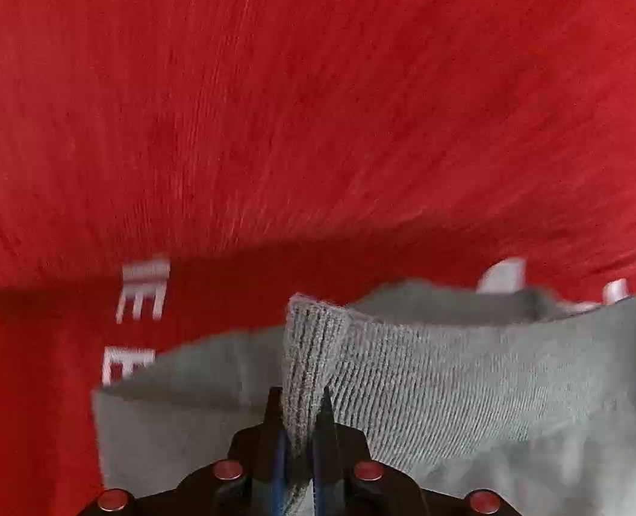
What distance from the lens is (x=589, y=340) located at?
17.2 centimetres

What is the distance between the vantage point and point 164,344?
0.661 feet

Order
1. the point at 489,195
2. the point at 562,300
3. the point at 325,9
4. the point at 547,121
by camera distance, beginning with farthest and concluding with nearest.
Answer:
the point at 562,300 > the point at 489,195 > the point at 547,121 > the point at 325,9

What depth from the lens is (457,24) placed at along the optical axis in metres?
0.109

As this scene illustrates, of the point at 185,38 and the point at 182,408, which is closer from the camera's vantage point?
the point at 185,38

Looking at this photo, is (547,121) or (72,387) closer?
(547,121)

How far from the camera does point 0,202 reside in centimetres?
12.5

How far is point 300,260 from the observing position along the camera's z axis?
243 millimetres

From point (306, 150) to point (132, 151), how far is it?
6.7 cm

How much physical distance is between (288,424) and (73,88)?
14.4 centimetres

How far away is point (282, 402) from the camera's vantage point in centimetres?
10.9

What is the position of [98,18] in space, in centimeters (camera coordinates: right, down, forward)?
(-7.6, -9.0, 9.5)

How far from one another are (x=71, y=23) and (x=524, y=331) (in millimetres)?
231

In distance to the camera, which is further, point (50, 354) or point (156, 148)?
point (50, 354)

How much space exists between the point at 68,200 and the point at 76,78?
53mm

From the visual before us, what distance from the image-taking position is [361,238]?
0.726ft

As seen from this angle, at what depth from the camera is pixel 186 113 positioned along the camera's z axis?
0.121m

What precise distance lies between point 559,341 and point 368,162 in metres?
0.135

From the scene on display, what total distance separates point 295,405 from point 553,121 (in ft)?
0.546

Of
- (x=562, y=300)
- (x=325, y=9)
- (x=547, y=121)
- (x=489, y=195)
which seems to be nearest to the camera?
(x=325, y=9)

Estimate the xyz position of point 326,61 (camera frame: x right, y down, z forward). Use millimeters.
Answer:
(3, -69, 117)

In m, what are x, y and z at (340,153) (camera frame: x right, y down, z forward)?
(0.009, -0.041, 0.142)

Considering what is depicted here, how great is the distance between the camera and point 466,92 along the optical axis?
0.422 feet
